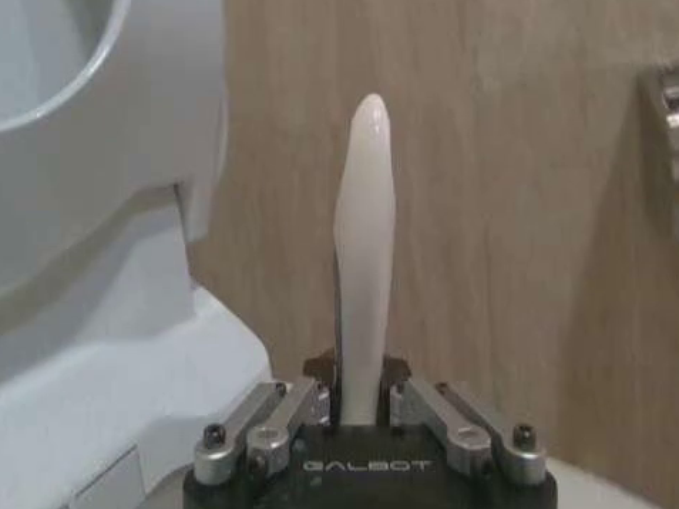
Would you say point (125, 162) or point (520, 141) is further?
point (520, 141)

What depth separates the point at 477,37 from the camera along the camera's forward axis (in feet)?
1.840

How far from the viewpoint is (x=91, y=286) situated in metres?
0.326

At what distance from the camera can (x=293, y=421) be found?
0.480ft

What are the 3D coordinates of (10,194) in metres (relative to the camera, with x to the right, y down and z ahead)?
(-0.178, -0.025, 0.246)

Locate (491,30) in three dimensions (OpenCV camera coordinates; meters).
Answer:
(0.185, -0.205, 0.553)

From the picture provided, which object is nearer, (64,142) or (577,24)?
(64,142)

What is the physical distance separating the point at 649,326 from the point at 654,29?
0.248 meters

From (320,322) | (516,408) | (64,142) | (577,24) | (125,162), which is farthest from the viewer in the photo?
(320,322)

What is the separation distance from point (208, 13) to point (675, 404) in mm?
585

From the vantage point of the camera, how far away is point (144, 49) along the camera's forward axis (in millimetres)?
294

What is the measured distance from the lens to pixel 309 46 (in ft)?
2.139

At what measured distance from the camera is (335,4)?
2.062 ft

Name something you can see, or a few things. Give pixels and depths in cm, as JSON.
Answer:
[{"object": "white handle", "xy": [367, 236], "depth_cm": 17.0}]

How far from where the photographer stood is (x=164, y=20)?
30.2 cm

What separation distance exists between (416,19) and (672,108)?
299 mm

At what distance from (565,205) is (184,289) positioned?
0.437m

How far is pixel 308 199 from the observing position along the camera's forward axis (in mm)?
688
